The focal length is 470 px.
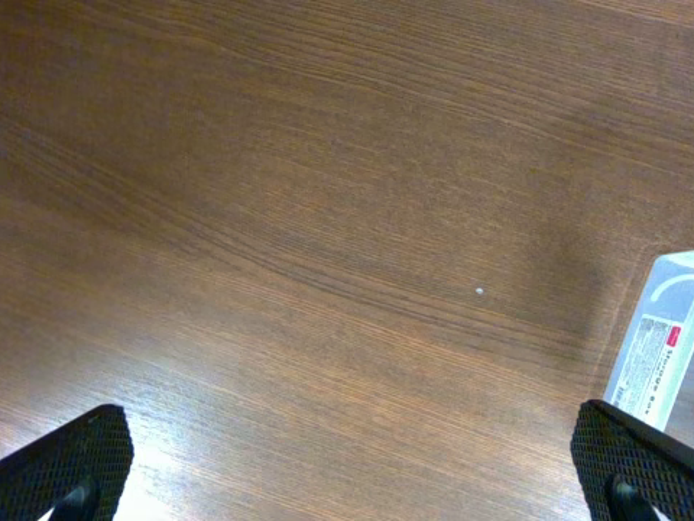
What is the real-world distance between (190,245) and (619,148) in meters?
0.349

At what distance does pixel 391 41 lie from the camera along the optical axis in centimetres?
37.3

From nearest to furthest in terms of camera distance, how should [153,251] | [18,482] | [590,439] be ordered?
[18,482] < [590,439] < [153,251]

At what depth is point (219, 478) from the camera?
0.398m

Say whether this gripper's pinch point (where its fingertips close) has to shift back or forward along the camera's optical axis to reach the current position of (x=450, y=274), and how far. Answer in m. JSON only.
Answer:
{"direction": "forward", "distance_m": 0.271}

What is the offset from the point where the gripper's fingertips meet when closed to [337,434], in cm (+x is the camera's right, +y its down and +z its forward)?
(-0.9, 10.8, 28.6)

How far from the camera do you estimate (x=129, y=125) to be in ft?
1.346

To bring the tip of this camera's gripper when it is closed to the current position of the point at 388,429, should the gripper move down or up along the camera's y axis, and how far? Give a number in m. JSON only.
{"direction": "down", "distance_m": 0.101}

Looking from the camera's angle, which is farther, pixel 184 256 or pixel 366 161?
pixel 184 256

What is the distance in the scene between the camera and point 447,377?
0.366m

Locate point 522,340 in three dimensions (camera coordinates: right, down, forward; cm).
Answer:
(13.5, 6.2, 35.7)

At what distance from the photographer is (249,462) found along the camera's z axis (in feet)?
1.292

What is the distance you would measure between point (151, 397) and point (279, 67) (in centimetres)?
30.1

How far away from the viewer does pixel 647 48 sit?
342 mm

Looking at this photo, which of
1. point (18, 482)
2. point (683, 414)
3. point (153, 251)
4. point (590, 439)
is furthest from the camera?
point (153, 251)

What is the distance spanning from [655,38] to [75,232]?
0.496m

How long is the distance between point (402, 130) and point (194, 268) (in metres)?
0.207

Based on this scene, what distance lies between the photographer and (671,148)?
33.9cm

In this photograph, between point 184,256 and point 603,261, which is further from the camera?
point 184,256

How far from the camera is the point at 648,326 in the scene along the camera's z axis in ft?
1.020

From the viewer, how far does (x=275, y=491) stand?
390mm

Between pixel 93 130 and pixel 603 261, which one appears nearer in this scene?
pixel 603 261

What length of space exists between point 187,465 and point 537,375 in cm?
30.0

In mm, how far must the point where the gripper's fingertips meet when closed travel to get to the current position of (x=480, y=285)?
286

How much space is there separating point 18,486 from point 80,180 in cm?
41.4

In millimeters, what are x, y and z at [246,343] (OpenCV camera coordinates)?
(-84, 69, 393)

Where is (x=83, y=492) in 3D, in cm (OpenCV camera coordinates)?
(-4.6, 4.0, 8.1)
